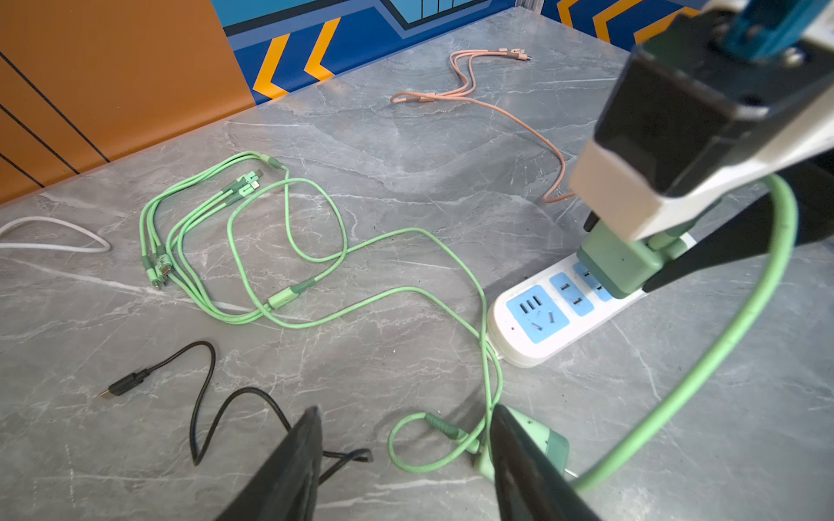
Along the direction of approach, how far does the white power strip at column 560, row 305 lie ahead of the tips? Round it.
12 cm

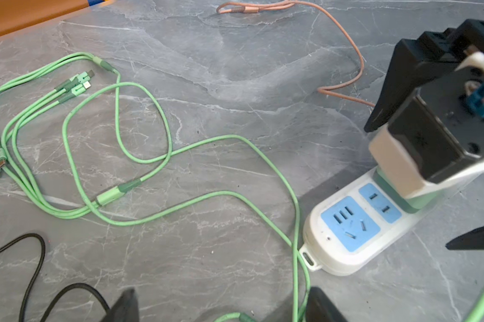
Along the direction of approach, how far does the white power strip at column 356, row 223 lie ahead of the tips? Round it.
11 cm

